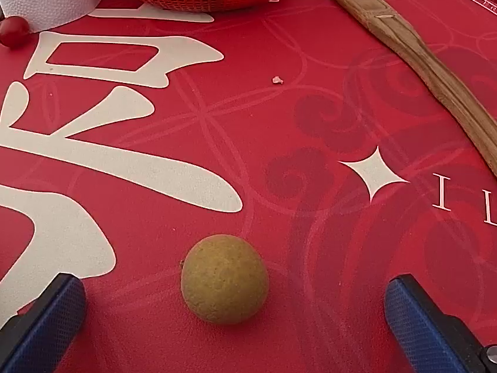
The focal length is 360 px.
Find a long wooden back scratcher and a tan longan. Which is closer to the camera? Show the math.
Long wooden back scratcher: pixel (495, 147), depth ≈ 14.0 cm
Tan longan: pixel (225, 280), depth ≈ 9.3 cm
Comparison: 9.3 < 14.0
Closer to the camera: tan longan
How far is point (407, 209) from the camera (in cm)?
13.1
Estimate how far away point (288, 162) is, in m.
0.14
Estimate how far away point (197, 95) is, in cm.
16.8
